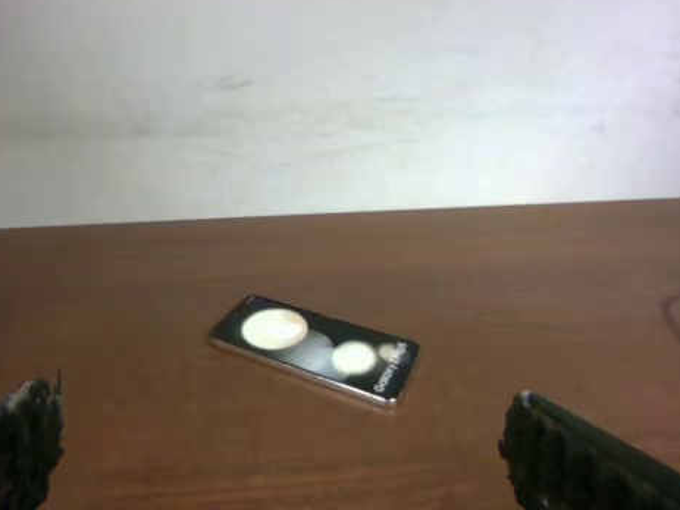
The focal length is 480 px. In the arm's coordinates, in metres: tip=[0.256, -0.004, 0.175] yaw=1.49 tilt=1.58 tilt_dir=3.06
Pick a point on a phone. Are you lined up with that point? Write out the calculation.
Phone: pixel (354, 357)
Going straight down, the gripper lands: below the picture
Error right in the picture ≈ 0.042 m
Error up in the picture ≈ 0.228 m
Picture right, in the arm's axes = (cos(yaw), sin(yaw)) = (cos(1.49), sin(1.49)) = (0.081, 0.997)
Picture up, in the arm's axes = (-sin(yaw), cos(yaw)) = (-0.997, 0.081)
Move = error right · picture right + error up · picture up = 0.042 · (0.081, 0.997) + 0.228 · (-0.997, 0.081) = (-0.224, 0.060) m
Target = tip + move = (0.256, -0.004) + (-0.224, 0.060) = (0.032, 0.056) m
Distance to move = √((-0.224)² + 0.060²) = 0.232 m
Lined up (within 0.02 m)? 0.232 ≥ 0.02, so no
